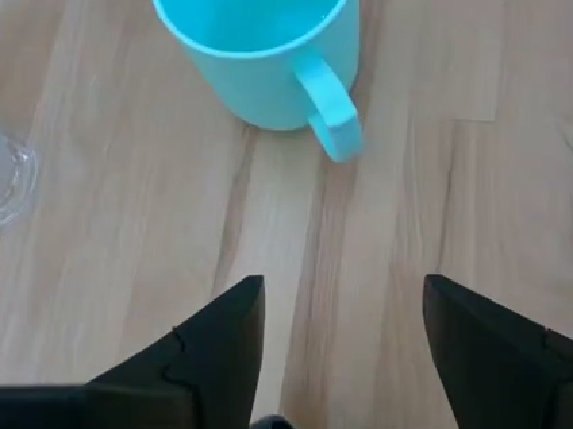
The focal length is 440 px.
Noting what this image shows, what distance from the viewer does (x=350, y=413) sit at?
218 mm

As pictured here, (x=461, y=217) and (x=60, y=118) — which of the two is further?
(x=60, y=118)

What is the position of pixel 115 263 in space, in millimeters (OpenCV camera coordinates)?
(-98, 29, 256)

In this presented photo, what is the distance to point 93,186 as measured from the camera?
0.882ft

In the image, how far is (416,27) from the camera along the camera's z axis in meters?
0.256

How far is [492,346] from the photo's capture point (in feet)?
0.236

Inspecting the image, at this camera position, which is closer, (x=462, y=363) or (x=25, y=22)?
(x=462, y=363)

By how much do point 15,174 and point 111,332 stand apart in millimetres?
117

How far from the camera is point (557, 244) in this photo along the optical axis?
218 mm

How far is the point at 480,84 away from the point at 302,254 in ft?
0.456

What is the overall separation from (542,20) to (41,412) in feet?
0.970

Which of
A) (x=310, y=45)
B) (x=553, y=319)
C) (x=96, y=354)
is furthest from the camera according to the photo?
(x=96, y=354)

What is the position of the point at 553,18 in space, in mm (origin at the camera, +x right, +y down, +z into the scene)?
(153, -113, 243)

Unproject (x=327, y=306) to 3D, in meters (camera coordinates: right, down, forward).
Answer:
(0.022, 0.049, 0.231)

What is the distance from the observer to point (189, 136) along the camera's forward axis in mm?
265

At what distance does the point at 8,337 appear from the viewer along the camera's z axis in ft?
0.846

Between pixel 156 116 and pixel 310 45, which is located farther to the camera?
pixel 156 116

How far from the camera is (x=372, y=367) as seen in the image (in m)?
0.221

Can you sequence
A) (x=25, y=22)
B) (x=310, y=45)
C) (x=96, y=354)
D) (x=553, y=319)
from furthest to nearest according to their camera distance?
1. (x=25, y=22)
2. (x=96, y=354)
3. (x=553, y=319)
4. (x=310, y=45)

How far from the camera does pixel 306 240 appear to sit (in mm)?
240

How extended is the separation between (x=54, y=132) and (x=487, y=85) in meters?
0.263

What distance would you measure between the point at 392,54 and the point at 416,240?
111 mm

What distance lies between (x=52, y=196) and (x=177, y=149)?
8.3 cm
